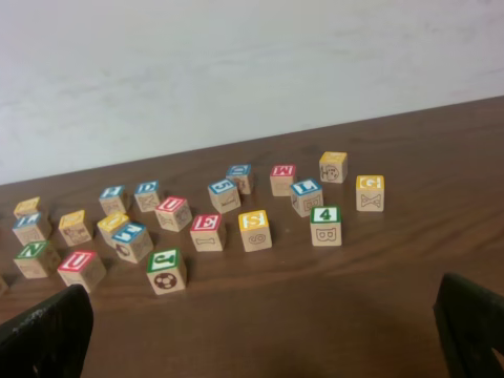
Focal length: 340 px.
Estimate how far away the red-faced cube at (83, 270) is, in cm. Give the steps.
Physical size ≈ 4.2 cm
Opposite edges: (69, 256), (97, 284)
Apparent size = √((97 − 69)² + (284 − 256)²) = 40 px
Distance from the camera = focal length × physical size ÷ apparent size = 340 × 4.2 ÷ 40 = 35.7 cm
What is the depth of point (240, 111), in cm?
59.5
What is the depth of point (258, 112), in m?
0.598
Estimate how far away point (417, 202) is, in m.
0.389
